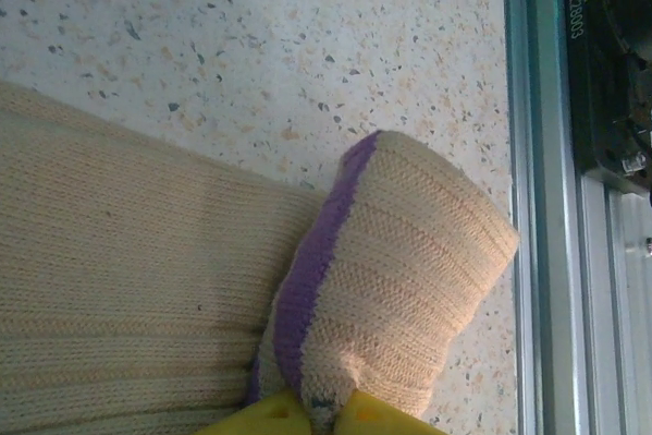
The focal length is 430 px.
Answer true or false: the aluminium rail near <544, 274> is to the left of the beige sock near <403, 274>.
false

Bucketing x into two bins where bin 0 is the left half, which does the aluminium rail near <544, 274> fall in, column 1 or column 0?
column 1

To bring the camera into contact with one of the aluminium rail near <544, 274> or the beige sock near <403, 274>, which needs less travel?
the beige sock

